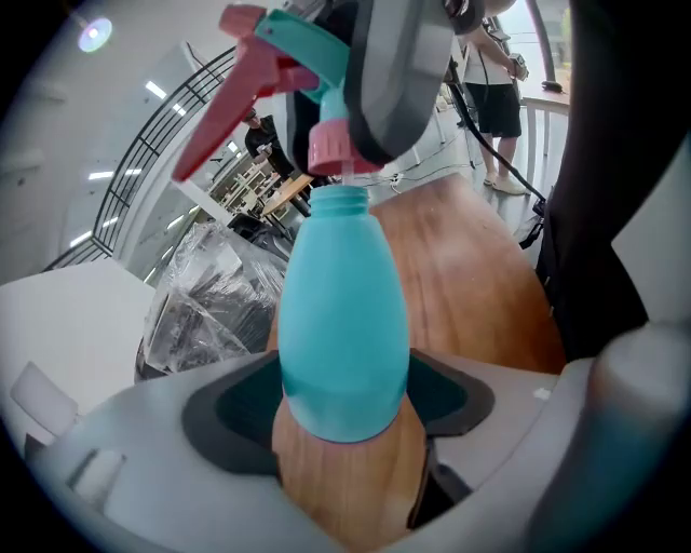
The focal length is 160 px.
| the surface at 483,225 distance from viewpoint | 9.9 inches |
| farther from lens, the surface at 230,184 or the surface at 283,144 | the surface at 230,184 |
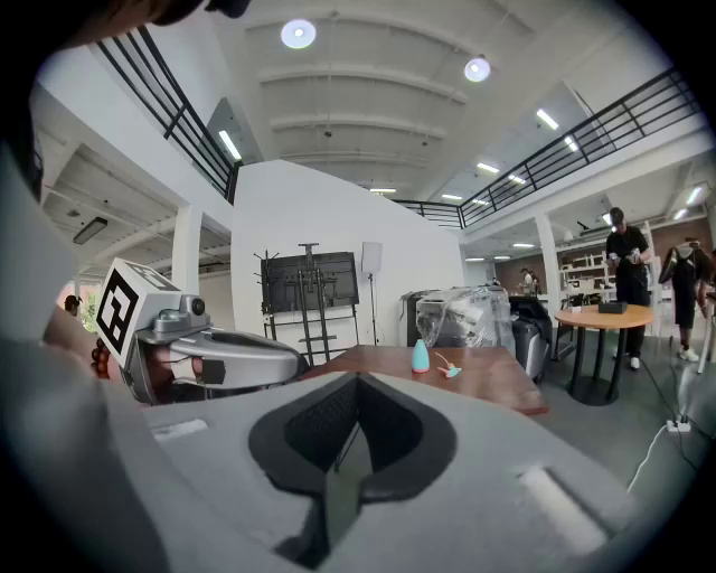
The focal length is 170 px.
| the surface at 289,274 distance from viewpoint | 74.9 inches |
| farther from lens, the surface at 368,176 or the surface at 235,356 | the surface at 368,176 |
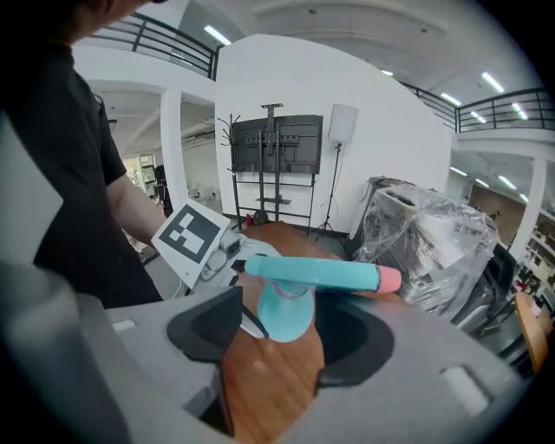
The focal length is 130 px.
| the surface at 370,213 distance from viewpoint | 24.7 inches |
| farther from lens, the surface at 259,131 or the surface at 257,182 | the surface at 257,182 |
